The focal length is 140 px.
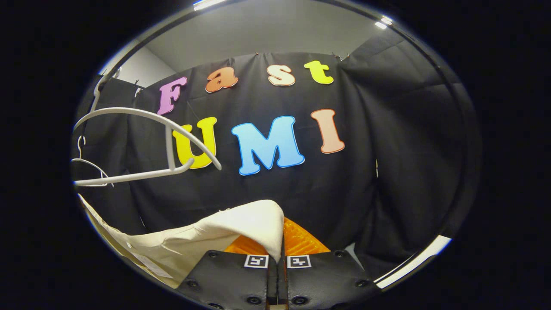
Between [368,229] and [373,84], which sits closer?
[373,84]

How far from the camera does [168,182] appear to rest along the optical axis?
2.152ft

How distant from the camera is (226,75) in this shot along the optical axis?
0.714 metres

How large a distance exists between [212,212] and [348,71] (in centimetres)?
146.9

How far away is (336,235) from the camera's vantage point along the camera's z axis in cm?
85.1

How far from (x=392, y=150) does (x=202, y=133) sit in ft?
3.668

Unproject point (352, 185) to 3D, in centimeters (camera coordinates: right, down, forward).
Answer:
(51.1, 20.7, 80.4)

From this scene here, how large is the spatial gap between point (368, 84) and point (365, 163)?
0.624 meters

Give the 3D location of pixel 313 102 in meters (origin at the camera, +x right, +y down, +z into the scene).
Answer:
(0.227, -0.393, 0.765)

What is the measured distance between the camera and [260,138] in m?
0.713

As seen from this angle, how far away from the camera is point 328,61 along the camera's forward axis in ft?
2.600

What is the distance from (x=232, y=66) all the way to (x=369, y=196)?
1.433 metres

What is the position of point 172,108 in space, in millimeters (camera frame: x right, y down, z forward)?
(-699, -384, 675)

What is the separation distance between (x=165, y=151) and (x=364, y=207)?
146.0cm

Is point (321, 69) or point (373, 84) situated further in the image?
point (321, 69)

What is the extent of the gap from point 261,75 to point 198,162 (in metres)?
0.724

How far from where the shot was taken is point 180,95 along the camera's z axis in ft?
2.228

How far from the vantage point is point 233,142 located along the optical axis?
0.712 m

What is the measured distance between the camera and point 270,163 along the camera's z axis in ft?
2.363

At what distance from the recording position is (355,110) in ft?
2.508
